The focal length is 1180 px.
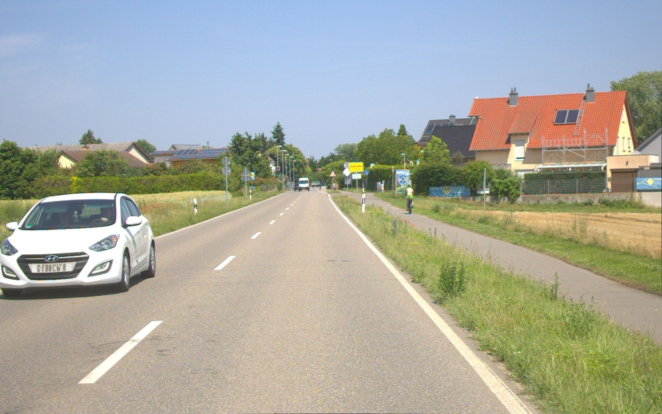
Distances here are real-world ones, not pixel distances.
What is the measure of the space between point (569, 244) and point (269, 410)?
2624 cm

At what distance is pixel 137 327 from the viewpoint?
40.7 feet

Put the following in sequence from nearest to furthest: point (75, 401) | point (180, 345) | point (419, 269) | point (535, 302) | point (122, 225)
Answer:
1. point (75, 401)
2. point (180, 345)
3. point (535, 302)
4. point (122, 225)
5. point (419, 269)

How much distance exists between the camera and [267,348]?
10726mm

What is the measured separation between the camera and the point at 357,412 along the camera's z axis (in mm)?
7810

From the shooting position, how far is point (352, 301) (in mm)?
15203

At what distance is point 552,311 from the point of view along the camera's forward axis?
1322 cm

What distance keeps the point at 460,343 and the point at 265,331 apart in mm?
2130

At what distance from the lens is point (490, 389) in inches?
345

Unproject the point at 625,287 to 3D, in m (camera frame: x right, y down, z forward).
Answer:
(5.46, 1.55, 21.75)

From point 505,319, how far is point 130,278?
699cm

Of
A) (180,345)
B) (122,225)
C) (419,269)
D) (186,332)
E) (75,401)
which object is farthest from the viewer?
(419,269)

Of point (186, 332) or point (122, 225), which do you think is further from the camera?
point (122, 225)

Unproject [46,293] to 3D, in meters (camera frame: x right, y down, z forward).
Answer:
(-4.16, 1.32, 17.41)

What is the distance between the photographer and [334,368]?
970 centimetres

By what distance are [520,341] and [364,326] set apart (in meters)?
2.66

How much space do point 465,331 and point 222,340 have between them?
2.56 meters

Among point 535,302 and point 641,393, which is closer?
point 641,393

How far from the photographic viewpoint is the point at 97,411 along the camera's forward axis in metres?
7.86

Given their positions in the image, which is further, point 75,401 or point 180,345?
point 180,345

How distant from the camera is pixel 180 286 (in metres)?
17.5

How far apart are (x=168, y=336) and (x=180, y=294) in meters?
4.57

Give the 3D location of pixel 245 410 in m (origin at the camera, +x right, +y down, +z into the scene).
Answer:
(-0.56, 1.37, 7.90)
